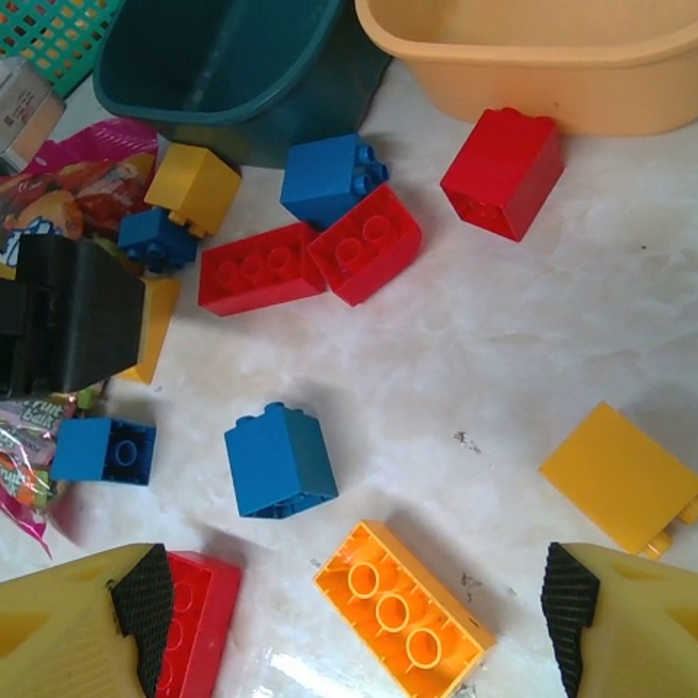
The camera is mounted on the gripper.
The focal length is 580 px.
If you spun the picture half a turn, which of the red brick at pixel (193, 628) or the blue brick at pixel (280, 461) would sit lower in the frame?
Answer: The blue brick.
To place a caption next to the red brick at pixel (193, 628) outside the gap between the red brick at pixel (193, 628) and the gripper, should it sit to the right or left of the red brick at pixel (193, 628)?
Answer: Left.
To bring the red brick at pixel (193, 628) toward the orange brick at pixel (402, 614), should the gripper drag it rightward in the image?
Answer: Yes.
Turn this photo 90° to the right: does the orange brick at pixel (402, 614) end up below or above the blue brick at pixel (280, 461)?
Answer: Below.
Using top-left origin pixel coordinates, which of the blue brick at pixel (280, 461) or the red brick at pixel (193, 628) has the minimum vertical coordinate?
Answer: The blue brick.
